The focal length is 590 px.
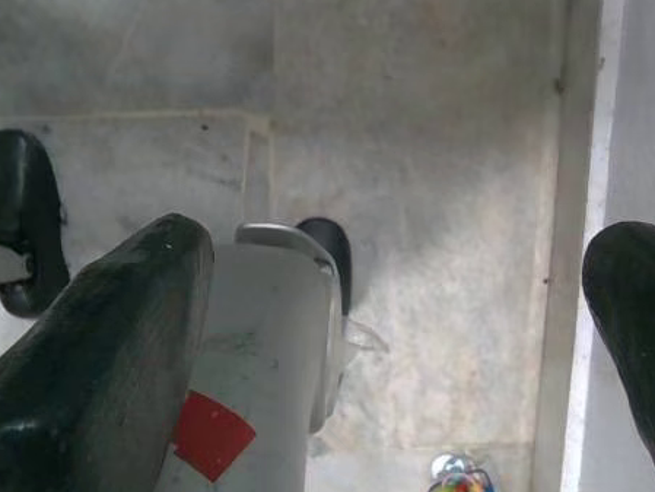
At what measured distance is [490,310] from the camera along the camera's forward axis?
630 millimetres

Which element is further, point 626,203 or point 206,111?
point 206,111

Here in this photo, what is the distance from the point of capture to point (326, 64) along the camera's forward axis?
0.597 meters

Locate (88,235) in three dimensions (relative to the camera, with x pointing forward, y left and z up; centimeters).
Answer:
(64.3, 25.5, 1.1)

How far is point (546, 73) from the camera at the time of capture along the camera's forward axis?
1.913 feet

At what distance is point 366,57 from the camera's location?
0.593m

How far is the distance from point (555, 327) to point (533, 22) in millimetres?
306

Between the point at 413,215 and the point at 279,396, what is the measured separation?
485 mm

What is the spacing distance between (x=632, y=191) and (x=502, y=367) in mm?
250

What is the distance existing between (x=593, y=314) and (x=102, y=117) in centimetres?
60.7

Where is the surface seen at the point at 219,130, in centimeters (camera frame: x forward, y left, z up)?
(61.5, 11.3, 12.0)

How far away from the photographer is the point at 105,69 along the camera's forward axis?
2.007ft

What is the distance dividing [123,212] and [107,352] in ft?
1.982

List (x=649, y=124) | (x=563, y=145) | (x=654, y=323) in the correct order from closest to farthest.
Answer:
(x=654, y=323), (x=649, y=124), (x=563, y=145)

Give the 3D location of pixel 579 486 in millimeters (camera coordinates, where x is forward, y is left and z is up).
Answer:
(563, -236, -225)

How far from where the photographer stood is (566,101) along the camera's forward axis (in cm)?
57.2

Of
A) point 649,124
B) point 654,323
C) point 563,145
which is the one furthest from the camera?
point 563,145

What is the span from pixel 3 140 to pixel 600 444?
64.7cm

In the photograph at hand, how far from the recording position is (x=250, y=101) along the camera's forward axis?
0.608 meters

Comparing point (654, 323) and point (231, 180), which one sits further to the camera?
point (231, 180)

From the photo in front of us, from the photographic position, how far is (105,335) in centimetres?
6.7

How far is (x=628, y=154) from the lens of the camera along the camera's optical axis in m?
0.474

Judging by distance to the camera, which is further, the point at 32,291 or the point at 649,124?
the point at 32,291
